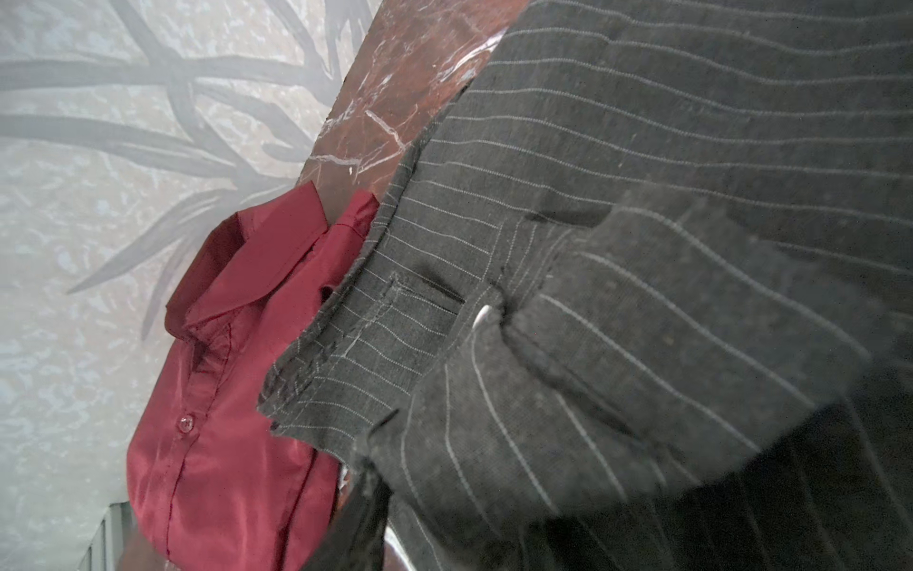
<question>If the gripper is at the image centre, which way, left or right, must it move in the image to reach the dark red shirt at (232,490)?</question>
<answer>left</answer>
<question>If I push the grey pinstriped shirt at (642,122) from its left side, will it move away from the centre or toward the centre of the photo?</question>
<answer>away from the centre</answer>
